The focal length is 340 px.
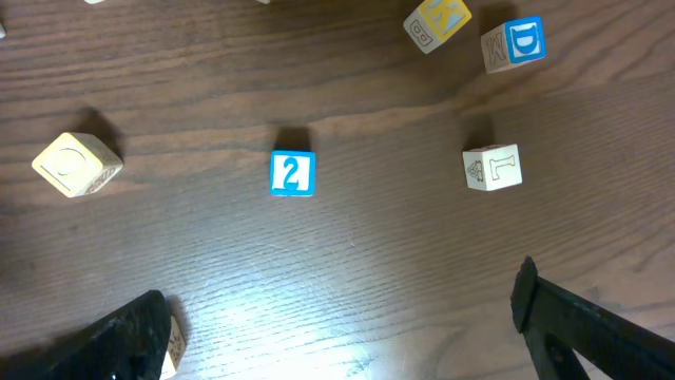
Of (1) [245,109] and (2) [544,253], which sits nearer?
(1) [245,109]

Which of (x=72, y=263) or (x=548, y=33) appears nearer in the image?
(x=72, y=263)

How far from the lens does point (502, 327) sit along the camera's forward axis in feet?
0.994

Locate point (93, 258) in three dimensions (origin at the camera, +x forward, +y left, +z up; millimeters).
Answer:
(243, 172, -50)

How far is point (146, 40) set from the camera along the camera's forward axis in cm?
23.4

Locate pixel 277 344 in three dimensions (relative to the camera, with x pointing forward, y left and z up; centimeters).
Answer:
(27.1, 4.5, -12.4)

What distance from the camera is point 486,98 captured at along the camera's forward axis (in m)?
0.279

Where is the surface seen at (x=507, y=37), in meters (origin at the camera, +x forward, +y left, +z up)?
(0.244, -0.125, 0.109)

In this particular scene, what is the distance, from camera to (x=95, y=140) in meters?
0.228

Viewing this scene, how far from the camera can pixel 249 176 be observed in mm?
254

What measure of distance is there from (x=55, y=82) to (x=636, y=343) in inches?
12.20

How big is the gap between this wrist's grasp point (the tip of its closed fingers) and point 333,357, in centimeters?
21.2

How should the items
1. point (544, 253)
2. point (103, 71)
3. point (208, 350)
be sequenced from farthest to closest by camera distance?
point (544, 253) → point (208, 350) → point (103, 71)

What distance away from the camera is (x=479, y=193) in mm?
286

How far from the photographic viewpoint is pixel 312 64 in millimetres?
254

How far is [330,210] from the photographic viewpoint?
0.877 feet

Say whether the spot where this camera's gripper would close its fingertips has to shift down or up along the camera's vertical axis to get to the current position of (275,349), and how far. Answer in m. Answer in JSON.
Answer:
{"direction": "down", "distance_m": 0.094}

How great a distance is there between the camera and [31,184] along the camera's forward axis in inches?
9.11

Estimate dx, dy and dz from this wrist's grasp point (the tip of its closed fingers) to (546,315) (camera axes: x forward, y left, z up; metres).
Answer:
(-0.018, -0.049, 0.006)

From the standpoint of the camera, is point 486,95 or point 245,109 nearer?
point 245,109

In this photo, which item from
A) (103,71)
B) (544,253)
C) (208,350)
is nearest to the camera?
(103,71)

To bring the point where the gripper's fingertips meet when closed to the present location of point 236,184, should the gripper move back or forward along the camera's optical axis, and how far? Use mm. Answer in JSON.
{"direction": "forward", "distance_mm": 159}

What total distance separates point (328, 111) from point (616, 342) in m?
0.223

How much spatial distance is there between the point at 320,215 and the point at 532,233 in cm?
18.8

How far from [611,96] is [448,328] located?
248 mm

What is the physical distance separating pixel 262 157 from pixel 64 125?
134mm

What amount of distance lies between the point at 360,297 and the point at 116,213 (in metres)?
0.193
